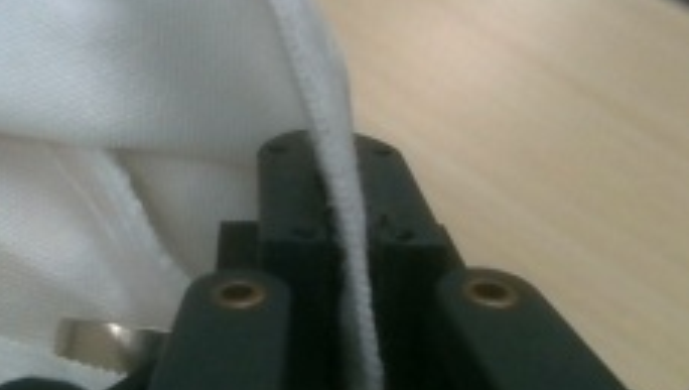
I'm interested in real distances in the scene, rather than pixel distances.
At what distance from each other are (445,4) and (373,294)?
0.301 m

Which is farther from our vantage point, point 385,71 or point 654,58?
point 654,58

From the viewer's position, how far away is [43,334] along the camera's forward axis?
17.4 cm

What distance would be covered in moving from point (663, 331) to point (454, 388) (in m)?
0.231

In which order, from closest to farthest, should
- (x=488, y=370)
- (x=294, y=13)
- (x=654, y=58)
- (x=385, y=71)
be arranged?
(x=488, y=370), (x=294, y=13), (x=385, y=71), (x=654, y=58)

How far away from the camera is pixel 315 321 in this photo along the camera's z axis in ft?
0.270

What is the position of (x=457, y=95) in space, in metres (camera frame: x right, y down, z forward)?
(0.052, -0.048, 0.317)

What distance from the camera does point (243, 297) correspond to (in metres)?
0.074

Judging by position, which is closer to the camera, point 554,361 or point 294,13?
point 554,361

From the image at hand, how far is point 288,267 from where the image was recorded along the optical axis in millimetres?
80

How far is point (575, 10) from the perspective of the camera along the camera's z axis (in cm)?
38.7

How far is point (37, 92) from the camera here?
0.506 ft

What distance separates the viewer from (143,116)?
156 millimetres

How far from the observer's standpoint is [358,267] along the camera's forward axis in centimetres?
8.3

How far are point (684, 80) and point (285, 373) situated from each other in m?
0.371

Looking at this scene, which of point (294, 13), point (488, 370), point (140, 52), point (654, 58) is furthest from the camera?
point (654, 58)

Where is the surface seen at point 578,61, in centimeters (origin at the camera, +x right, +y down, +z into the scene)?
(12.1, -7.1, 35.8)

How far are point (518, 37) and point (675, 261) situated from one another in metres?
0.134

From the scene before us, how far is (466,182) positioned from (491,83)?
0.223ft

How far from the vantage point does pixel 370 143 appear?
11.2 cm

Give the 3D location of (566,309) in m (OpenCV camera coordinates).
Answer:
(0.082, 0.043, 0.264)

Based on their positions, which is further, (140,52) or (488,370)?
(140,52)

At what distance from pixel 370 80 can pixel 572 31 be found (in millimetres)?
136
